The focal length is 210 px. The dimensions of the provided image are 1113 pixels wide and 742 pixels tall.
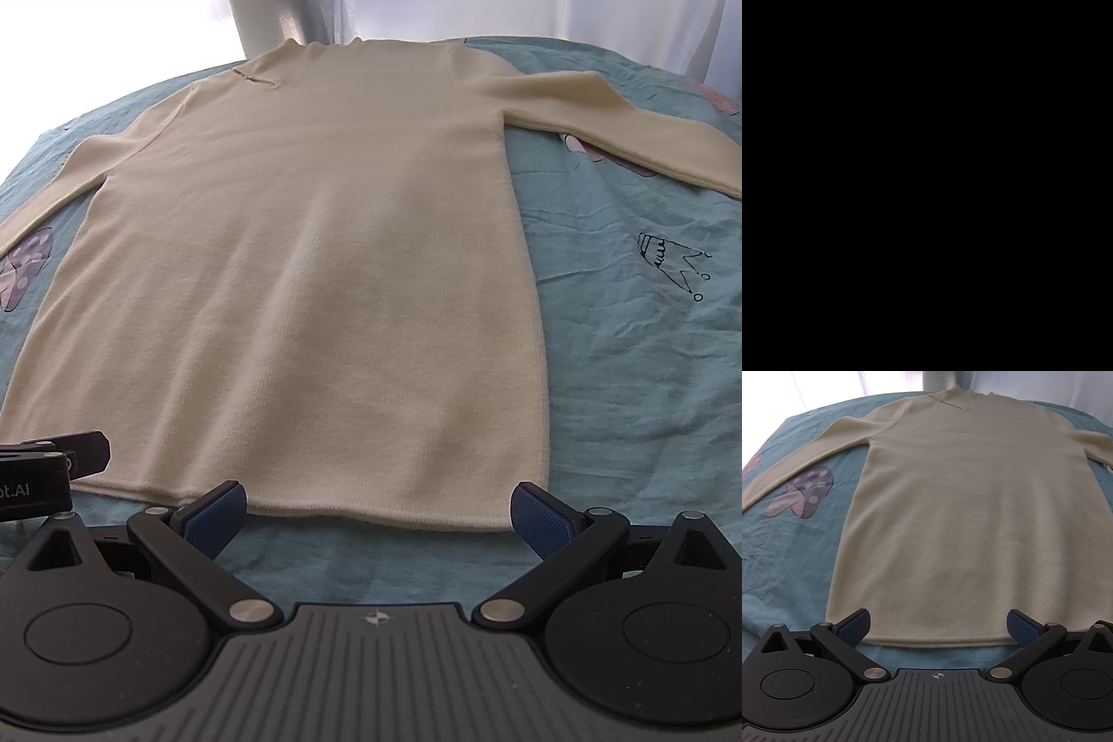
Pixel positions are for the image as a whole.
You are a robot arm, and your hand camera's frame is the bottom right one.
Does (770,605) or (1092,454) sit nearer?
(770,605)

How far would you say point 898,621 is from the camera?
19.8 centimetres

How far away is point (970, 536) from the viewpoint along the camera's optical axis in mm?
240

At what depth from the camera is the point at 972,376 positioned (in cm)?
45.5

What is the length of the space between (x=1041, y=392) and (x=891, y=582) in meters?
0.711

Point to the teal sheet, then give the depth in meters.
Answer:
(766, 556), 0.270 meters

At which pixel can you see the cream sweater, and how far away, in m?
(951, 513), 0.256 m

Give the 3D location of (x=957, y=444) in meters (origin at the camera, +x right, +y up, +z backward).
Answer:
(0.048, 0.184, -0.318)

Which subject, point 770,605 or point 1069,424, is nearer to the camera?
point 770,605

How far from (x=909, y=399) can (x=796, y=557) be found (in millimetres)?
422

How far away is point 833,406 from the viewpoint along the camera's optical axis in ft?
1.609

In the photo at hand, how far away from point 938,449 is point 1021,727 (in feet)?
1.149

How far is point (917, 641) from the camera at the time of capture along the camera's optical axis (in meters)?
0.186

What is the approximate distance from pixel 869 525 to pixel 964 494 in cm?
12.6

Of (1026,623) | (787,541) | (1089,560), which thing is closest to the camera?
(1026,623)

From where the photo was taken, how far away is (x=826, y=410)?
1.603ft

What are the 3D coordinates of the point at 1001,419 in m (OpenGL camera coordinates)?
(0.146, 0.279, -0.351)

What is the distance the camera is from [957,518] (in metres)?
0.253

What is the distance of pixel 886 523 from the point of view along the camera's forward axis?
256 mm
